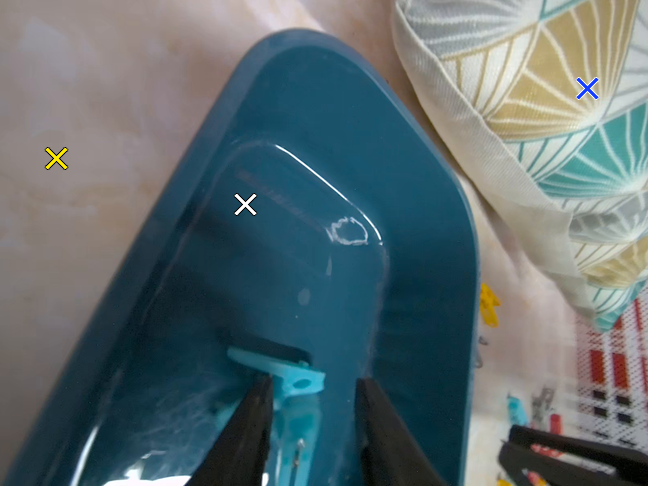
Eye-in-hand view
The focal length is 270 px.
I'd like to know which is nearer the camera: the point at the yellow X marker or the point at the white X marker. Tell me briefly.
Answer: The point at the yellow X marker is the nearer one.
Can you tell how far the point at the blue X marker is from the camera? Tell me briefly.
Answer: I'd say 15.8 cm.
